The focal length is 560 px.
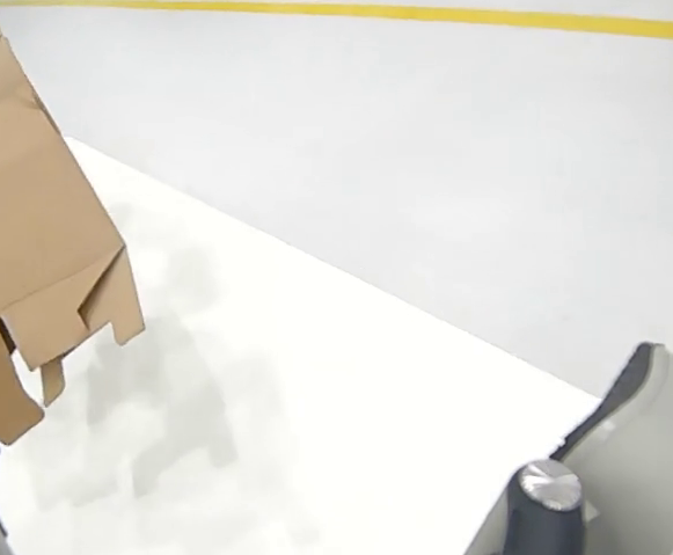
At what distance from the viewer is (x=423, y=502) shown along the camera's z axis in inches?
11.49

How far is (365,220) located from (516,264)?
1.259ft

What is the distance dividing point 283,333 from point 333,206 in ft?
3.569

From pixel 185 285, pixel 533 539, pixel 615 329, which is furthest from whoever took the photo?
pixel 615 329

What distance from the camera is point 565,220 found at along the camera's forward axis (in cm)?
124.3

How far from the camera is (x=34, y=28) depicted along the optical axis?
9.521 ft

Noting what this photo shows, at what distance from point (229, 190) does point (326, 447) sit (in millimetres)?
1391

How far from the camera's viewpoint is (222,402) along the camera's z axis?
37.1 cm

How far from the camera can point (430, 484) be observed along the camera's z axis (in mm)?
297

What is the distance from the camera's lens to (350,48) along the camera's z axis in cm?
203.5

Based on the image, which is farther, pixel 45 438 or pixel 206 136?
pixel 206 136

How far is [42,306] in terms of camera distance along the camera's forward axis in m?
0.282

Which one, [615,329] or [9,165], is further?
[615,329]

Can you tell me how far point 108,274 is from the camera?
29.3 centimetres

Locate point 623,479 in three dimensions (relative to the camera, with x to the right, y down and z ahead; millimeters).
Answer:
(41, 29, 81)

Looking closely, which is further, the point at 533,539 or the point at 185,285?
the point at 185,285

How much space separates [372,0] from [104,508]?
2.259 metres

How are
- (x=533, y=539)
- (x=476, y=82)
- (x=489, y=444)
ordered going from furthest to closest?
1. (x=476, y=82)
2. (x=489, y=444)
3. (x=533, y=539)

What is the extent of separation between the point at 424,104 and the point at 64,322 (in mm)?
1552

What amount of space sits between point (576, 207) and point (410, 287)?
40.7cm

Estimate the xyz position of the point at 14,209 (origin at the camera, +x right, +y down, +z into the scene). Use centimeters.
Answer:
(-18.4, -4.1, 29.8)

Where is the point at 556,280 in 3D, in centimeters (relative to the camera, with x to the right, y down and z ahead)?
(43.8, 0.4, 114.4)

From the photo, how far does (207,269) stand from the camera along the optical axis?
0.466m
